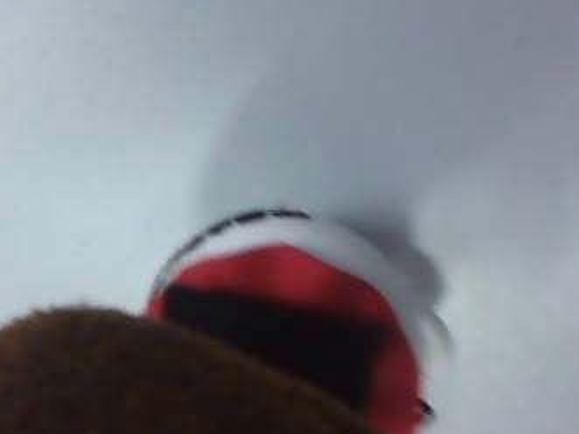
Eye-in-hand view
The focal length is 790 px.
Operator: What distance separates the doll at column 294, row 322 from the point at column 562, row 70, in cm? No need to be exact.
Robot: I'd say 8 cm.
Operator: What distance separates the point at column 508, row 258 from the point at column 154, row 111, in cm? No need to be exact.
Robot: I'd say 8 cm.
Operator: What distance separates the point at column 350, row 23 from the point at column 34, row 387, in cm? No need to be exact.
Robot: I'd say 11 cm.
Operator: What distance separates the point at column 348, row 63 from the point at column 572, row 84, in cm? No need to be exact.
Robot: I'd say 5 cm.
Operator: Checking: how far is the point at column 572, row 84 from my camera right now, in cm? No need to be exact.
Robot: 16 cm or so.
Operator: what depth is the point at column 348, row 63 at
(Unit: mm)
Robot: I'd estimate 168 mm.
